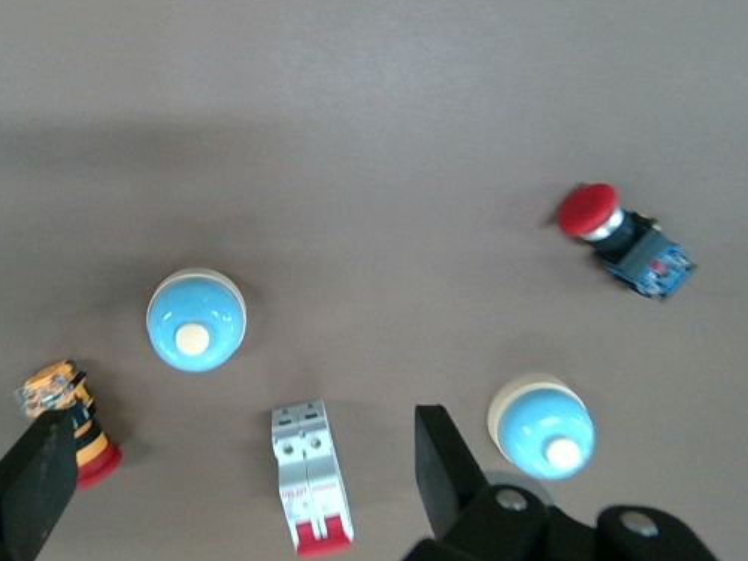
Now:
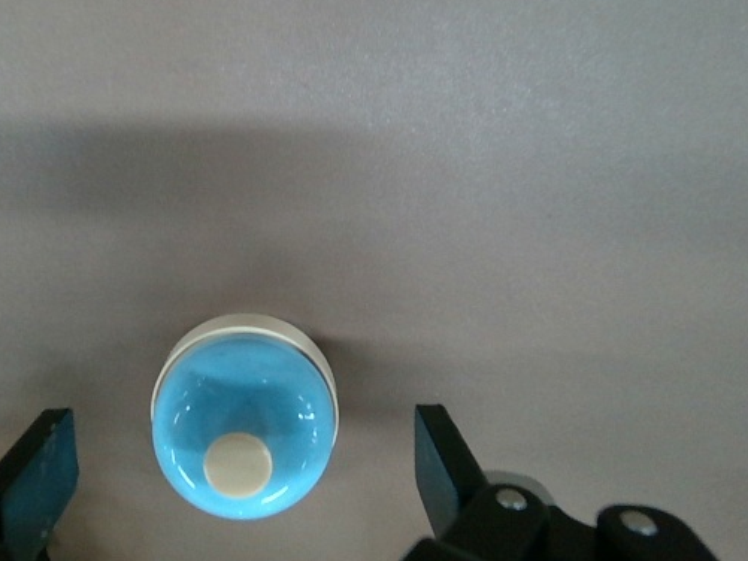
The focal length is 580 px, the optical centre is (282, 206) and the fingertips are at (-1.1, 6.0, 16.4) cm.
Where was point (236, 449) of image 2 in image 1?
[192, 331]
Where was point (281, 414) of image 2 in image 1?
[214, 314]
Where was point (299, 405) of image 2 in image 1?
[223, 311]
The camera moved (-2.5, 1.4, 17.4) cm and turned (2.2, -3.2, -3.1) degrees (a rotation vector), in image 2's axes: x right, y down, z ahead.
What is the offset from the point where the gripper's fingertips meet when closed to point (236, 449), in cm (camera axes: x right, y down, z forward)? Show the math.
Same point in image 1: (192, 331)
Lens distortion: small
With the camera's turn undone = (192, 331) rotated by (-2.2, 3.2, 3.1) degrees = (217, 349)
Shift in y = 349 - 449 = -100 px
Pixels from centre = 349 - 206 = 143 px
Depth = (focal length × move down - pixels from centre × move ahead) / shift = (580 × 1.4 - 143 × 17.4) / (-100) = (812 - 2488.2) / (-100) = -1676.2 / (-100) = 16.8 cm
Right of the camera = (x - centre x) × depth / focal length = (236 - 282) × 16.8 / 580 = -1.3 cm
Down from the camera = (y - centre y) × depth / focal length = (449 - 206) × 16.8 / 580 = 7.0 cm
From the fingertips = (right, down, depth) - fingertips = (-1.3, 7.0, 16.8) - (-1.1, 6.0, 16.4) = (-0.2, 1.0, 0.4) cm
Between the fingers? maybe
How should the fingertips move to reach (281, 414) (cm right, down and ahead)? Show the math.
Same point in image 1: (214, 314)
Lens distortion: small
With the camera's turn undone = (214, 314) rotated by (-2.2, 3.2, 3.1) degrees = (240, 334)
Shift in y = 334 - 414 = -80 px
Pixels from centre = 334 - 206 = 128 px
Depth = (focal length × move down - pixels from centre × move ahead) / shift = (580 × 1.4 - 128 × 17.4) / (-80) = (812 - 2227.2) / (-80) = -1415.2 / (-80) = 17.7 cm
Right of the camera = (x - centre x) × depth / focal length = (281 - 282) × 17.7 / 580 = 0.0 cm
Down from the camera = (y - centre y) × depth / focal length = (414 - 206) × 17.7 / 580 = 6.3 cm
From the fingertips = (right, down, depth) - fingertips = (0.0, 6.3, 17.7) - (-1.1, 6.0, 16.4) = (1.1, 0.3, 1.3) cm
Between the fingers? maybe
